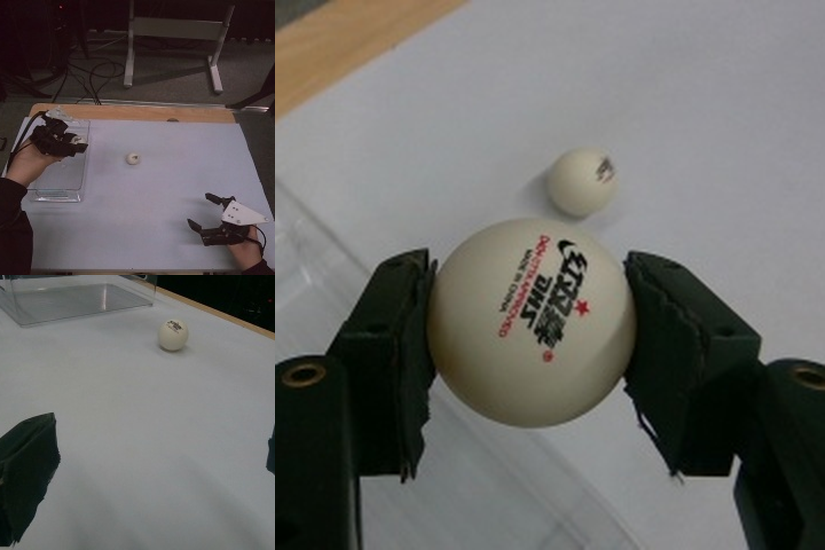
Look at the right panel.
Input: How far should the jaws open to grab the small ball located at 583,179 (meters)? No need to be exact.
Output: 0.04 meters
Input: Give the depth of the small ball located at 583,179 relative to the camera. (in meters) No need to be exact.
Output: 0.28 meters
